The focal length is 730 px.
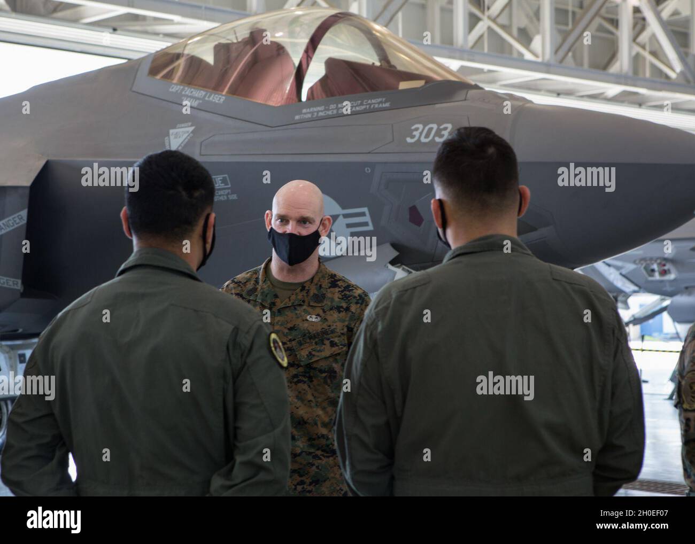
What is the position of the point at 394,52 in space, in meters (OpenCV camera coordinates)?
(0.30, -1.39, 4.59)

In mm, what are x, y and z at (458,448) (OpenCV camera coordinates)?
(278, 439, 1811)

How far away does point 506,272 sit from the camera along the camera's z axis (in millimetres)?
1886

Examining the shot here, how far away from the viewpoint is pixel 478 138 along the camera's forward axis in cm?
199

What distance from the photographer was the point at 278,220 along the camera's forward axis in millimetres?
3109

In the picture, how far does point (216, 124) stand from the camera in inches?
173

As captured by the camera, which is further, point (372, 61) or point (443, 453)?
point (372, 61)

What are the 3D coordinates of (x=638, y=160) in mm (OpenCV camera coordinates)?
(1471, -566, 3672)

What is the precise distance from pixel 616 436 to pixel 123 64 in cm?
430

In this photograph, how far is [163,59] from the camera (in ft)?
16.1

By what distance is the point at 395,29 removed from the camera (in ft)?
48.4

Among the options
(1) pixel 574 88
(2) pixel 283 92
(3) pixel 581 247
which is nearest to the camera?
(3) pixel 581 247

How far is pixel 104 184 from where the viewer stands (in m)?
4.45

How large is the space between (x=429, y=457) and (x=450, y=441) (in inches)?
2.9

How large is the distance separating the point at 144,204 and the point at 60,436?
0.69 metres

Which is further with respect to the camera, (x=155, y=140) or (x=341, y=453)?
(x=155, y=140)

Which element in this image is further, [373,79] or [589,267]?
[589,267]

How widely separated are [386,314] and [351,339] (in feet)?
3.63

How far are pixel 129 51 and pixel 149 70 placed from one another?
674cm

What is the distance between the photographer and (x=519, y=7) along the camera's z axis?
1612cm

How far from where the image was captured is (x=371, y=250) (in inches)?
156

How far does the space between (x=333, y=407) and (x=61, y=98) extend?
3327 mm

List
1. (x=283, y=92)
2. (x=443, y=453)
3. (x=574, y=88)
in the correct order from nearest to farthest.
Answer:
1. (x=443, y=453)
2. (x=283, y=92)
3. (x=574, y=88)
